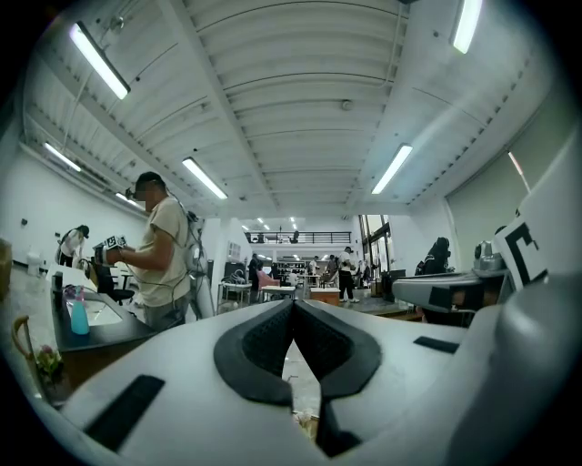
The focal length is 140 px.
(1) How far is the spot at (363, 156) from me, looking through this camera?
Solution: around 5.9 feet
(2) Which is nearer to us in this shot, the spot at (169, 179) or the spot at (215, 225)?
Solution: the spot at (169, 179)
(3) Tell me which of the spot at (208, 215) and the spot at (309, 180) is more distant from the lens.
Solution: the spot at (208, 215)
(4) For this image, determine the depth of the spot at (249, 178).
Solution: around 8.1 feet
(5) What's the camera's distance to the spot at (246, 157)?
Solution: around 5.8 feet
